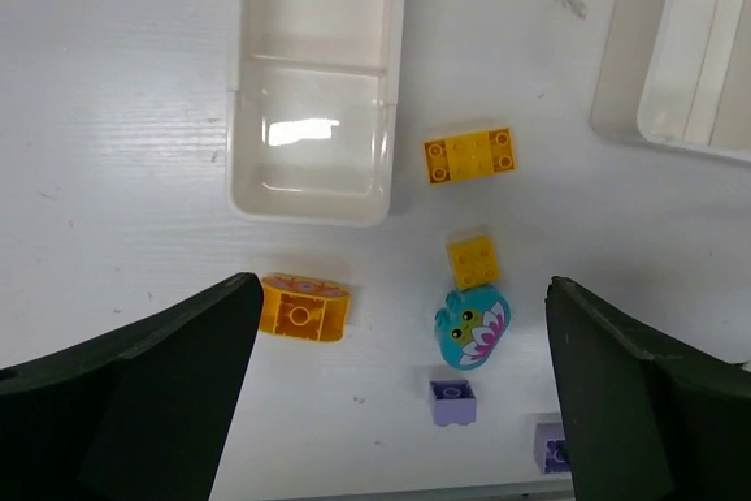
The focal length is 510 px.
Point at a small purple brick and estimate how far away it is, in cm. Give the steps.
Location: (451, 397)
Edge pixels: (430, 404), (474, 402)
Apparent size = √((474 - 430)² + (404 - 402)²) = 44 px
Real size ≈ 3.3 cm
Distance = focal length × real size / apparent size = 510 × 3.3 / 44 = 38.2 cm
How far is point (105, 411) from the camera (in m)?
0.08
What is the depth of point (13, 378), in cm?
7.6
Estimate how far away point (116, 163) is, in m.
0.35
